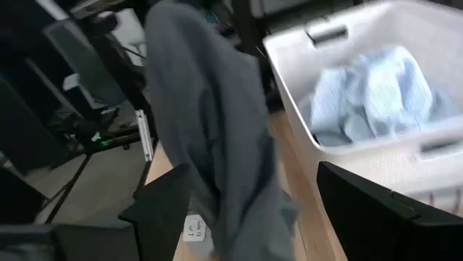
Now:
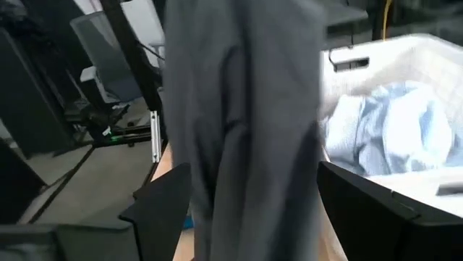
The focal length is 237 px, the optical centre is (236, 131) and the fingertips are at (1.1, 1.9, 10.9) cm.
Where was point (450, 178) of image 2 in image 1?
[431, 135]
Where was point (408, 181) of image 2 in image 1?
[389, 143]
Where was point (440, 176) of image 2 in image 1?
[421, 135]
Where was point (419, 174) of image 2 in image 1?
[402, 136]
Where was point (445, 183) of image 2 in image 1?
[427, 140]
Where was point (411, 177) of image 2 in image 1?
[394, 140]
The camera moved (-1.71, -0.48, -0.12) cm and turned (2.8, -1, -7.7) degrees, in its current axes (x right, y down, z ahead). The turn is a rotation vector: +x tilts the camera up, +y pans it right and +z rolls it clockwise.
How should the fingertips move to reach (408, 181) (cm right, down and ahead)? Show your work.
Same point in image 1: (389, 143)
Lens distortion: small
Without the rotation = (389, 143) rotated by (-2.8, 1, 7.7) degrees = (392, 176)
Parallax in x = 392 − 408 = -16 px
Pixels from centre = 392 − 236 = 156 px
Depth = (focal length × move right − pixels from centre × move ahead) ÷ parallax = (237 × (-1.71) − 156 × (-0.12)) ÷ (-16) = (-405.27 − (-18.72)) ÷ (-16) = -386.55 ÷ (-16) = 24.2 cm
Right of the camera ≈ 17.8 cm
Down from the camera ≈ 5.1 cm
From the fingertips = (right, down, depth) − fingertips = (17.8, 5.1, 24.2) − (1.1, 1.9, 10.9) = (16.7, 3.2, 13.3) cm
Would closing now pinch that exact spot? no
